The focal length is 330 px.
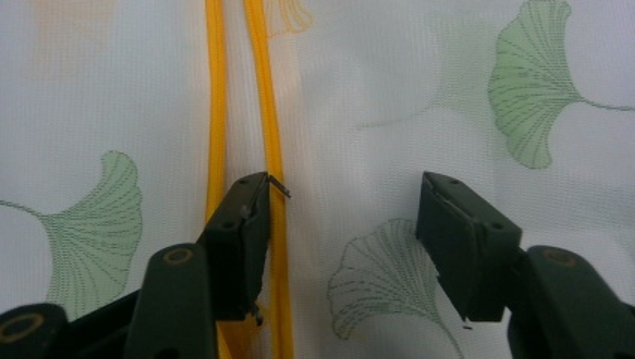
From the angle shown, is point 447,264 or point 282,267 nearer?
point 447,264

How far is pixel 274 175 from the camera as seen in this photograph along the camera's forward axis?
0.113 metres

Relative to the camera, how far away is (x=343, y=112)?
4.52 inches

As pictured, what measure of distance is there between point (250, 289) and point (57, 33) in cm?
12.1

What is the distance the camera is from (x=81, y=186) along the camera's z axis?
11.4cm

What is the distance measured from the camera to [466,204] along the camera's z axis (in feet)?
0.249

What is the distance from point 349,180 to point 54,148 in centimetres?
10.6

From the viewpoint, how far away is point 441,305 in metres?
0.111

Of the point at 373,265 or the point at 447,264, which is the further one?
the point at 373,265

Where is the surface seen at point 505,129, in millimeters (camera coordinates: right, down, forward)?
(66, -18, 114)

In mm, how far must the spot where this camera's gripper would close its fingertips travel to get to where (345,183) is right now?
5

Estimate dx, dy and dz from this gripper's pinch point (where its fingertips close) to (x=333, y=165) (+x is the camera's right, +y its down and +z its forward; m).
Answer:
(-0.003, -0.011, 0.001)

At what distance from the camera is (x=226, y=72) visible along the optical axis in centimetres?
11.6

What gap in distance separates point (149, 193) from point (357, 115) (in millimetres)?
78

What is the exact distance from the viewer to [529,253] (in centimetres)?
6.5

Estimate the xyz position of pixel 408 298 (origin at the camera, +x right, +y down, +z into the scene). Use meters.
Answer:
(0.031, 0.041, 0.111)

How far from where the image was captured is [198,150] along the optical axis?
4.50 inches

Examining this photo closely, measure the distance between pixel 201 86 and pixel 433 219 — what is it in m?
0.090

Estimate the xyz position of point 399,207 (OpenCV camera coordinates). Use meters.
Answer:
(0.028, 0.010, 0.113)

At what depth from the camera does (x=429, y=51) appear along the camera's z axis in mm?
117

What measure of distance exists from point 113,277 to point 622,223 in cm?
17.6

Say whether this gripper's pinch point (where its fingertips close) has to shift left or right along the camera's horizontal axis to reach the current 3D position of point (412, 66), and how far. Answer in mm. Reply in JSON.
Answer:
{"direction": "right", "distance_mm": 25}

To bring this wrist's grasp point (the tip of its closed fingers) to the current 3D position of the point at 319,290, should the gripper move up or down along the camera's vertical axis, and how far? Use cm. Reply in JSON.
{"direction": "down", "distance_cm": 3.2}

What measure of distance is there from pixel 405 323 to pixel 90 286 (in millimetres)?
109
